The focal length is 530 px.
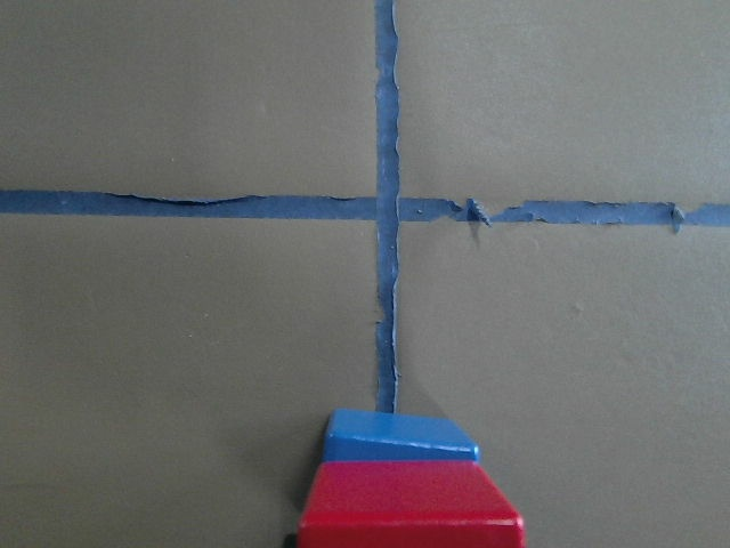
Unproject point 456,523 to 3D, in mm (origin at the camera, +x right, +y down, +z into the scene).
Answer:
(21, 58, 123)

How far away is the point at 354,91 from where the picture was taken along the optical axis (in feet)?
0.761

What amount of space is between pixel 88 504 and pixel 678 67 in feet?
1.036

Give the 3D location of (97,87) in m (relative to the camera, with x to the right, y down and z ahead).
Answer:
(-0.115, -0.081, 0.228)

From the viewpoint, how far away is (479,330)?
0.225 metres

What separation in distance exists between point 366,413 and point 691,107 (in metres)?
0.198

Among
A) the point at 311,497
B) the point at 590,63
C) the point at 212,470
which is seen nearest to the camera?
the point at 311,497

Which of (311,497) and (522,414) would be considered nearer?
(311,497)

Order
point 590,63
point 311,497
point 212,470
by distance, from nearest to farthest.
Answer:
point 311,497 → point 212,470 → point 590,63

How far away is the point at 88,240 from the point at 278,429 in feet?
0.369

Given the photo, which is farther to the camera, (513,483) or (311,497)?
(513,483)

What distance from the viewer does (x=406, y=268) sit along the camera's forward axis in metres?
0.226

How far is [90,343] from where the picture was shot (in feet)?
0.716

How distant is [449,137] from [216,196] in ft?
0.342

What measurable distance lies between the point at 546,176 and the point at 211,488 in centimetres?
19.3

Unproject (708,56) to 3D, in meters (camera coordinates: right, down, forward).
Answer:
(0.157, -0.100, 0.240)

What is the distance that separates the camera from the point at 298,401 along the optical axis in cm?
21.9

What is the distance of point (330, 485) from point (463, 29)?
199 millimetres

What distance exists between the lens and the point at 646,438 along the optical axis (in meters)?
0.224

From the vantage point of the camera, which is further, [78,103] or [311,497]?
[78,103]

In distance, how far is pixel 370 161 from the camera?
0.230 meters

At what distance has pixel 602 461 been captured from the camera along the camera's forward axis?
0.222 m

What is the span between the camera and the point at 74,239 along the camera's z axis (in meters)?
0.222
